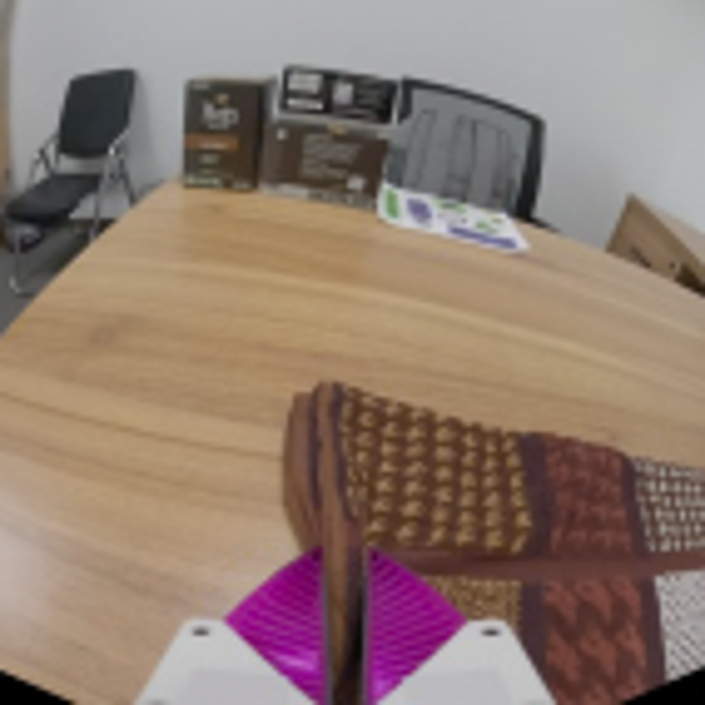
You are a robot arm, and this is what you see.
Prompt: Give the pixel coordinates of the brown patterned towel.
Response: (538, 528)

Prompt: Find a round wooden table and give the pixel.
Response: (166, 379)

